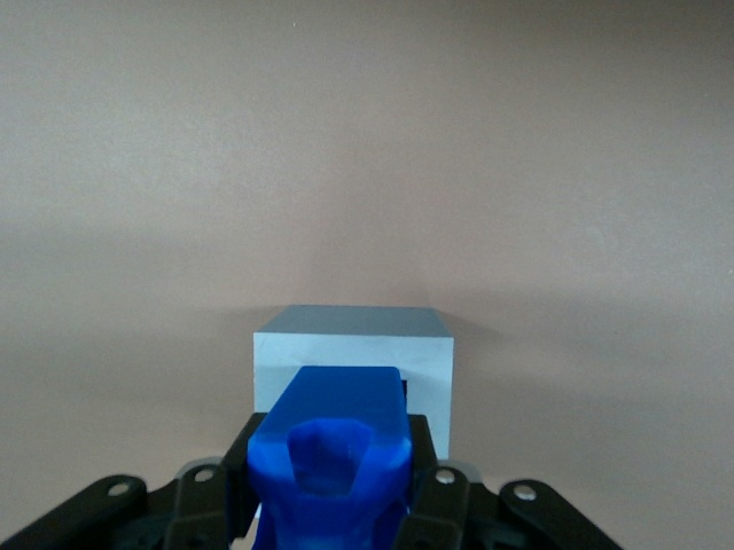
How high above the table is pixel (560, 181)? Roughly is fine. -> 0 cm
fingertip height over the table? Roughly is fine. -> 12 cm
